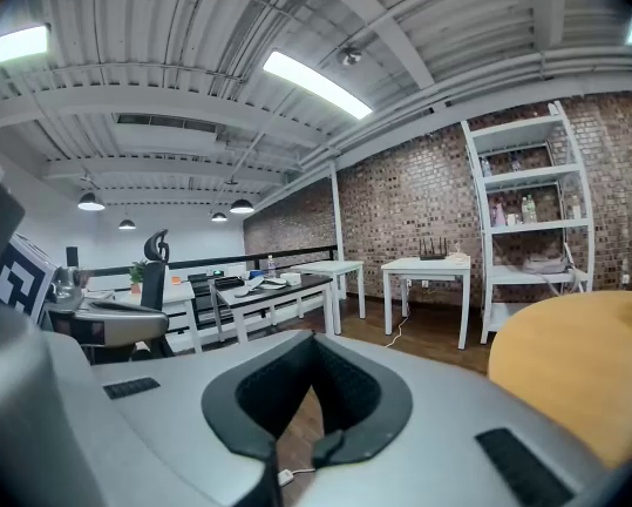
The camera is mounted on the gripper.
**Could you tell me how far apart the spot at pixel 237,140 and the spot at pixel 163,187 really are? (Unit: meters) Number only.**
3.29

**Could you tell me how far apart the spot at pixel 289,173 and the spot at pixel 310,223 really are? (Unit: meters) Number only.**
1.56

**Could you tell me how far apart the spot at pixel 369,293 and the spot at pixel 331,243 really are? (Unit: meters) Number only.**
1.20

**Who's farther from the camera here, the spot at pixel 416,203 or the spot at pixel 331,243?**
spot at pixel 331,243

